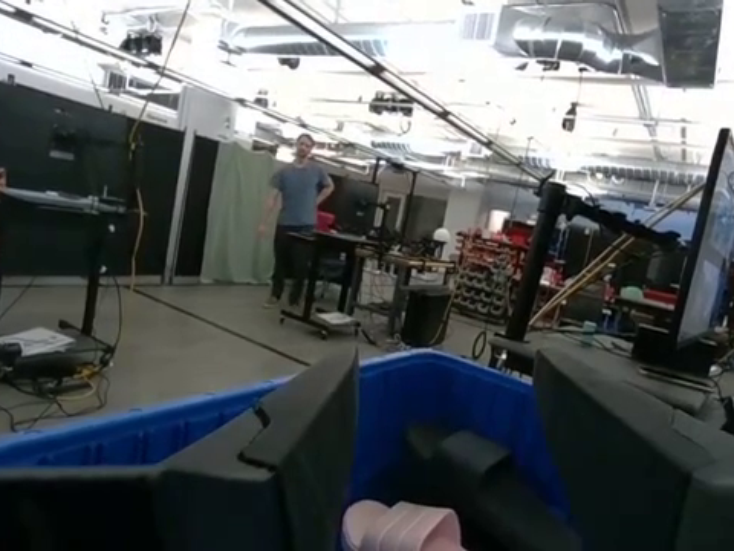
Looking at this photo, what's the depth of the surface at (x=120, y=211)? Approximately 119.5 in.
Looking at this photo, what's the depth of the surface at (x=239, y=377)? Approximately 136.3 in.
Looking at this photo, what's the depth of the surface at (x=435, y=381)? Approximately 27.1 in.
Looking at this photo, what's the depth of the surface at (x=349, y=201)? Approximately 213.4 in.
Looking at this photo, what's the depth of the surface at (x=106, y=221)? Approximately 119.8 in.
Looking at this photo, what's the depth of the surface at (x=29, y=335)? Approximately 124.5 in.
